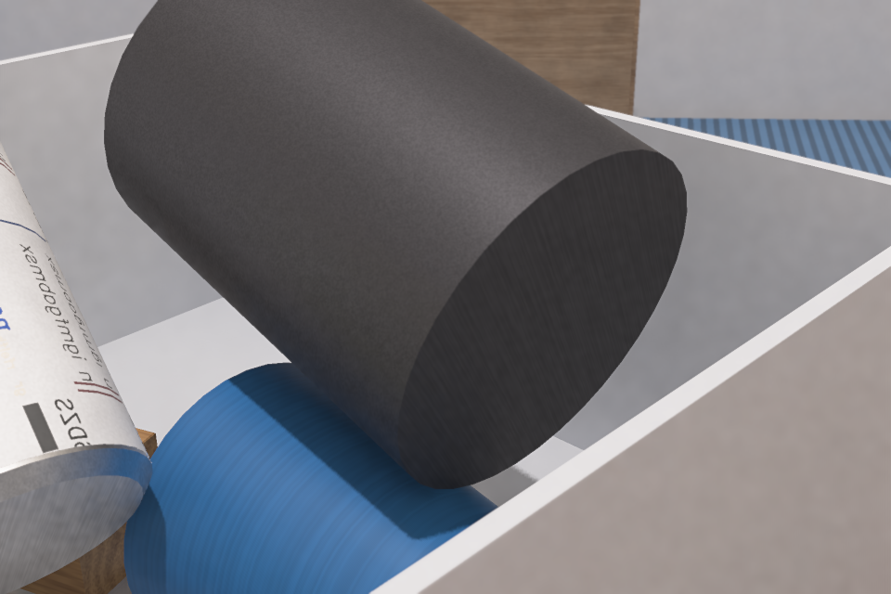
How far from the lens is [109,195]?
45.1cm

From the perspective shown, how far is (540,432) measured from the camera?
28.2cm

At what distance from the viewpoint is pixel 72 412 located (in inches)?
9.49

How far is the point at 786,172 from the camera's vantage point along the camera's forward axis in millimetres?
313

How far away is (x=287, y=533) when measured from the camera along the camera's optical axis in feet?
0.847

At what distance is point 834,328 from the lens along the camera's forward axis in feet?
0.778

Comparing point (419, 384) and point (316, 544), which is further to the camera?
point (316, 544)

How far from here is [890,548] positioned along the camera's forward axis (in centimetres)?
31.2

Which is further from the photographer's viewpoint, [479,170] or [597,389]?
[597,389]

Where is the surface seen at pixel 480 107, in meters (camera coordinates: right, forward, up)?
(0.007, 0.237, 0.038)

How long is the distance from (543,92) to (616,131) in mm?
18

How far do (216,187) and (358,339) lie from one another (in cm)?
5.1

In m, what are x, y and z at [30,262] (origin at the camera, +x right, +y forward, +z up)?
(-0.091, 0.261, 0.008)

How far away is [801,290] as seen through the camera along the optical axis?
0.321 metres

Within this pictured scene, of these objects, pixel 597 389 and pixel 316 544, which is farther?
pixel 597 389

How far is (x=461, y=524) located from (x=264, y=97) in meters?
0.100

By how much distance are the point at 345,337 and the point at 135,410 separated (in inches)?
8.37
